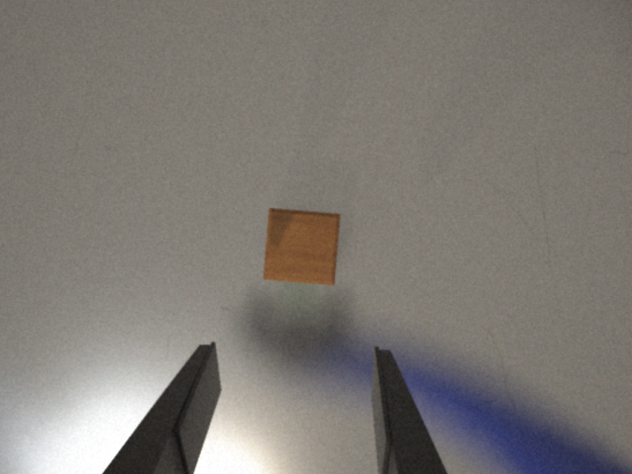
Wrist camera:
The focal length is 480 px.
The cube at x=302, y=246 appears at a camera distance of seventeen centimetres.
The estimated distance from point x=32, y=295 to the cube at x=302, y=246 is thirteen centimetres.
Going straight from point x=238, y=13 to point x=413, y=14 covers eight centimetres.
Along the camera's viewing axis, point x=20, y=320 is twenty centimetres out.
